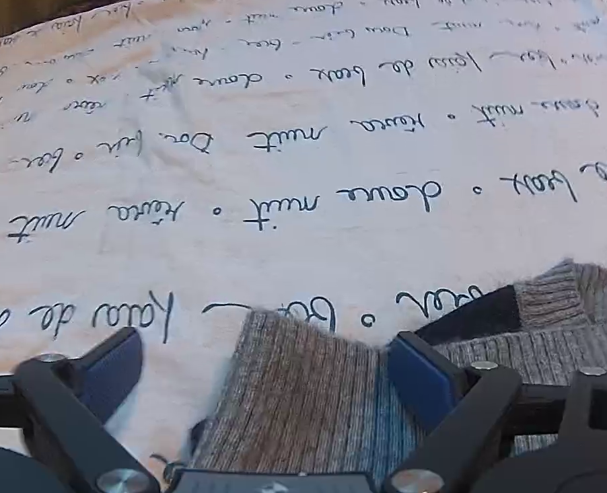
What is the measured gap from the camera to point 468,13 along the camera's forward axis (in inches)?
15.41

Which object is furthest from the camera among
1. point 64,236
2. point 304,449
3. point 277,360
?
point 64,236

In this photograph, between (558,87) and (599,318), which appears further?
(558,87)

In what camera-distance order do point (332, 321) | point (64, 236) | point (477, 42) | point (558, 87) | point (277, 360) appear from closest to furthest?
point (277, 360)
point (332, 321)
point (64, 236)
point (558, 87)
point (477, 42)

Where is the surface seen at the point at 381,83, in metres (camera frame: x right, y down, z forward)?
(0.052, -0.106, 0.315)

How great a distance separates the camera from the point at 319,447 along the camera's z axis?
0.435ft

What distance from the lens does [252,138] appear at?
0.282 m

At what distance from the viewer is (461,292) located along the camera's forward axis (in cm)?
19.0

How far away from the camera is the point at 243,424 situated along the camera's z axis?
0.136m

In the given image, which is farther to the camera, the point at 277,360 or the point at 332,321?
the point at 332,321

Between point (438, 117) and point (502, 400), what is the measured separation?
0.223 meters

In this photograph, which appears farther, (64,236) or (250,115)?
(250,115)

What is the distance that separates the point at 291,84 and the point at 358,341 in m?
0.203

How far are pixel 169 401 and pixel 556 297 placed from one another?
0.147 m

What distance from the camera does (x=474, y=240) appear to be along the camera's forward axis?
0.210 m

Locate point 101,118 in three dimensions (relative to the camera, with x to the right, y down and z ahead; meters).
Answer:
(-0.137, -0.087, 0.317)

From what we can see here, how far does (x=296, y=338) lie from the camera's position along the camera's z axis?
0.164m

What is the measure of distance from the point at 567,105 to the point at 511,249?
14.2cm

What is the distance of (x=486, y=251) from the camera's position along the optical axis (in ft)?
0.669

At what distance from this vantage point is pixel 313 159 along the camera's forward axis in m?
0.263

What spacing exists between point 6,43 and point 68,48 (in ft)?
0.366

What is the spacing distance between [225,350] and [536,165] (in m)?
0.181

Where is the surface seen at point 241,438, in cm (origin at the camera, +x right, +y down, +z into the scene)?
(-1.6, 5.3, 13.2)
